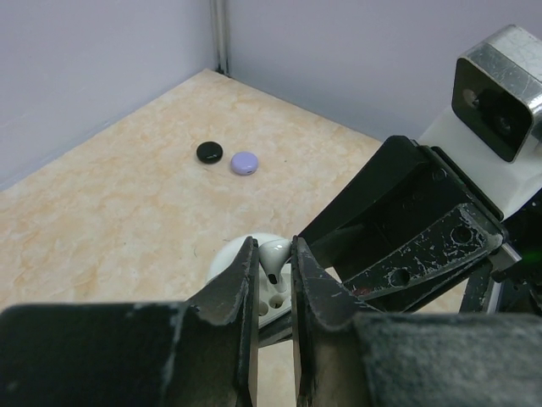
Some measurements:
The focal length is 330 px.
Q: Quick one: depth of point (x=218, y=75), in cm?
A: Point (x=218, y=75) has a depth from the camera of 81.9 cm.
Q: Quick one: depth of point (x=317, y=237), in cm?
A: Point (x=317, y=237) has a depth from the camera of 17.8 cm.
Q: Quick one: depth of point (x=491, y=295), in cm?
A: Point (x=491, y=295) has a depth from the camera of 46.8 cm.
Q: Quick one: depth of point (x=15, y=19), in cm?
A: Point (x=15, y=19) has a depth from the camera of 46.5 cm.
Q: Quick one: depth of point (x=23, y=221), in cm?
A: Point (x=23, y=221) has a depth from the camera of 51.1 cm.
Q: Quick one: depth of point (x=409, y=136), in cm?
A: Point (x=409, y=136) has a depth from the camera of 69.7 cm.
